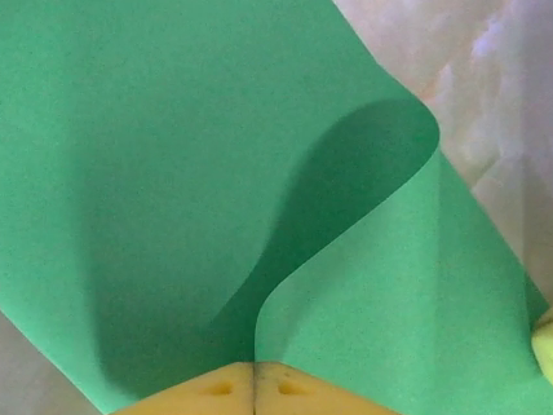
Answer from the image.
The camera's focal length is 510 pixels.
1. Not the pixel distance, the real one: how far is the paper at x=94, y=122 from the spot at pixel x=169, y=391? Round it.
about 5 centimeters
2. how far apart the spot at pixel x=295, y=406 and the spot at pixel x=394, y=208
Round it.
about 6 centimeters
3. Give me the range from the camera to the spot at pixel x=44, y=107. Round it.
about 9 centimeters
